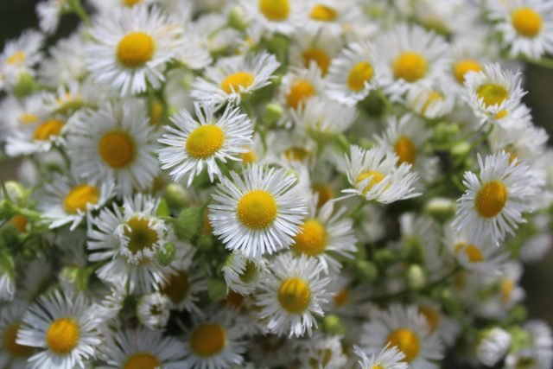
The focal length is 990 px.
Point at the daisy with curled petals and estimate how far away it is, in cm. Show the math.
Pixel: (257, 210)
Edge pixels: (213, 229), (300, 192)
Size in the image = √((300 - 213)² + (229 - 192)²) = 95 px
Actual size ≈ 1.7 cm
Depth = focal length · actual size / size in the image = 990 · 1.7 / 95 = 17.7 cm
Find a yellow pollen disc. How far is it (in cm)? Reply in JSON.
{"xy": [257, 209], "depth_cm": 17.9}
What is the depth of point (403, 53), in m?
0.216
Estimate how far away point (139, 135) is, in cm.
19.9
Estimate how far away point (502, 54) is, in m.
0.226
